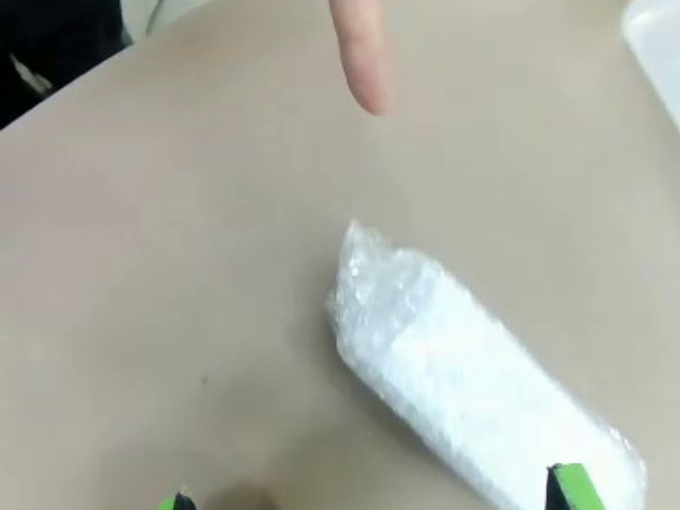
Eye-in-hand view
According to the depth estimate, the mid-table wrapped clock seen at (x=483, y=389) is 24.1cm from the camera.
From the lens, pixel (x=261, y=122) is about 32.8cm away.
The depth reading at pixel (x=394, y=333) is 24.1cm.
